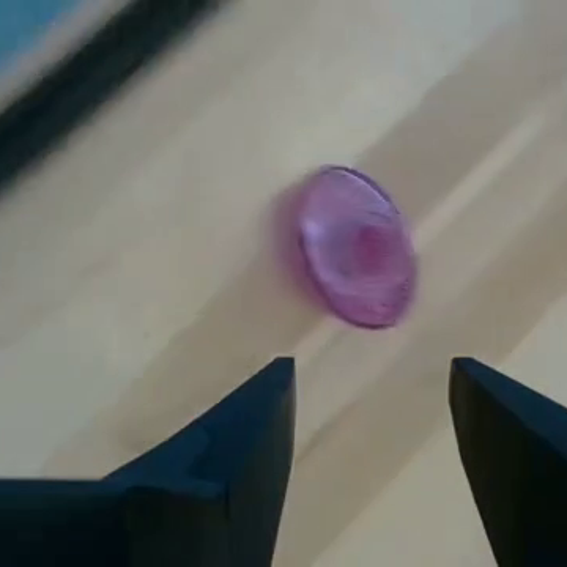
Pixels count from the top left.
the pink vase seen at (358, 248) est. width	4 cm
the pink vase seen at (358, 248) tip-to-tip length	6 cm
